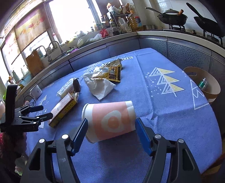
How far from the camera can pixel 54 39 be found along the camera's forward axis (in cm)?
85.3

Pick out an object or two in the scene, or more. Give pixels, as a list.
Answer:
- brown bin (202, 83)

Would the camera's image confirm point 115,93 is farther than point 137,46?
No

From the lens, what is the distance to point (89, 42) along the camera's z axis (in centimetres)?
96.6

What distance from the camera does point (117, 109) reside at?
0.132 metres

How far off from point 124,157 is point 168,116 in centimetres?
11.5

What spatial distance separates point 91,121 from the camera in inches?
4.86

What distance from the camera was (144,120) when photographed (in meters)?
0.159

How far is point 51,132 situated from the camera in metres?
0.208

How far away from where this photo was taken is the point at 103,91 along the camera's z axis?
25.1 centimetres

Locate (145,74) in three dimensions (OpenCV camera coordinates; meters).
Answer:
(0.111, -0.074, 0.259)

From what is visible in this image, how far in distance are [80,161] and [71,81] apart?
11.72 inches

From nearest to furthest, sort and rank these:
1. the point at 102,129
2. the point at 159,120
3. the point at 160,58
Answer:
1. the point at 102,129
2. the point at 159,120
3. the point at 160,58

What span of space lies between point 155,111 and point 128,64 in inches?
9.95

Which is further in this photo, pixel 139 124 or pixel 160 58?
pixel 160 58

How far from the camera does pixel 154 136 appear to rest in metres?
0.072

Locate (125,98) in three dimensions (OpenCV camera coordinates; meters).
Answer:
(0.036, 0.004, 0.214)

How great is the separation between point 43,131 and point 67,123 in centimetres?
12.7
